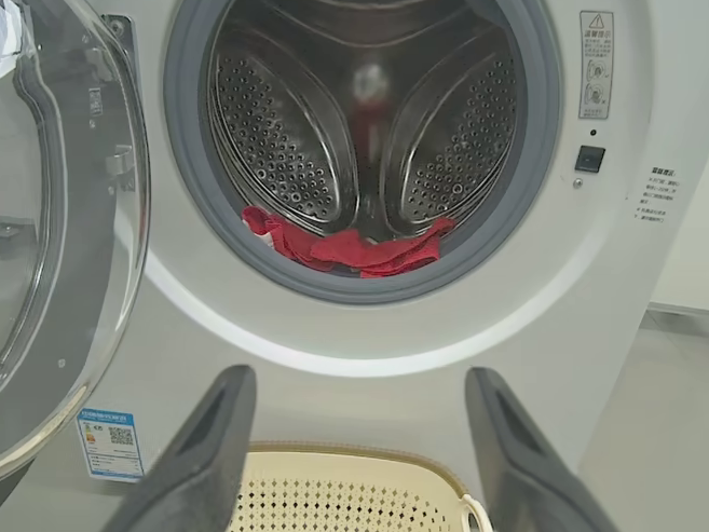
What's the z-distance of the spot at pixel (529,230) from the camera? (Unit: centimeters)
approximately 44.8 cm

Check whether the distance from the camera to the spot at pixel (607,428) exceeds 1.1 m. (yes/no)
no

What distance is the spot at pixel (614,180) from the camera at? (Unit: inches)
approximately 16.5 in

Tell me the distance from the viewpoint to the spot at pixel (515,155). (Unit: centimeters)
approximately 42.5 cm

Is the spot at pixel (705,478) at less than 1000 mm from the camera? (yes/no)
yes

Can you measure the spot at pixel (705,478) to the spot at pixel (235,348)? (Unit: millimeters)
approximately 672 mm

